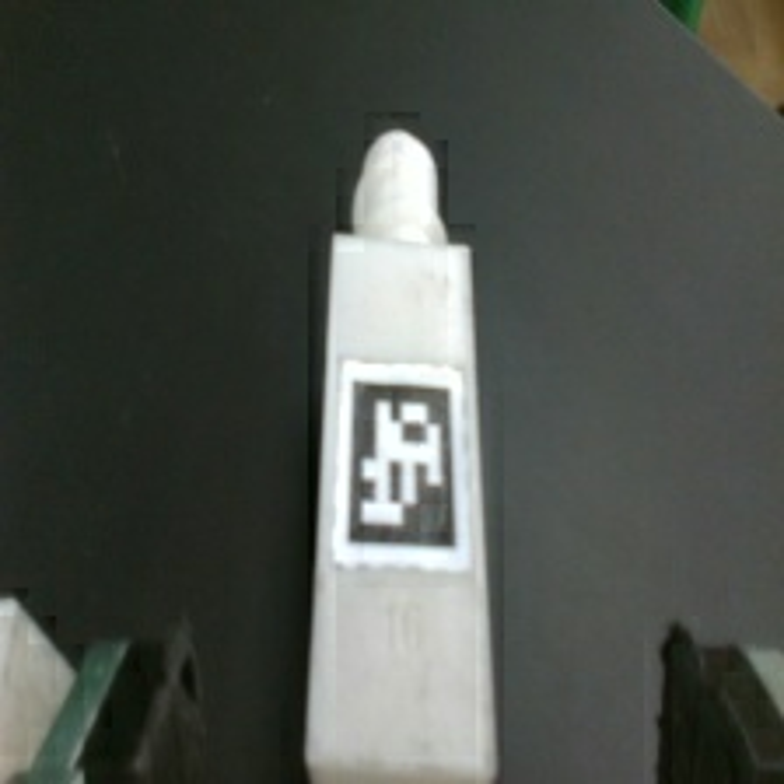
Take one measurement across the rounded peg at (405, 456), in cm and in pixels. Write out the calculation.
Actual span ≈ 3.0 cm
Opposite edges: (323, 456), (481, 456)
Span in the image = 481 - 323 = 158 px
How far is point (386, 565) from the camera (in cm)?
9.8
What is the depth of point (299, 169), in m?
0.170
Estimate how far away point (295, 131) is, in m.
0.175
